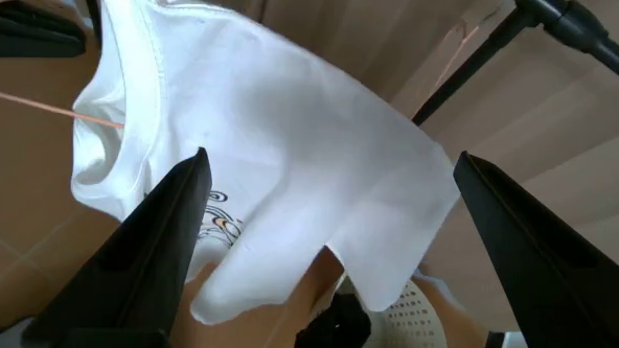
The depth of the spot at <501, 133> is 73.7 cm.
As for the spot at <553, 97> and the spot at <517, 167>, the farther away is the spot at <517, 167>.
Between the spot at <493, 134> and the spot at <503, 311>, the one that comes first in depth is the spot at <493, 134>.
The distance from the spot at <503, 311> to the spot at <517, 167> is 70.1 cm.
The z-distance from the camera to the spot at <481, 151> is 80.2 cm.
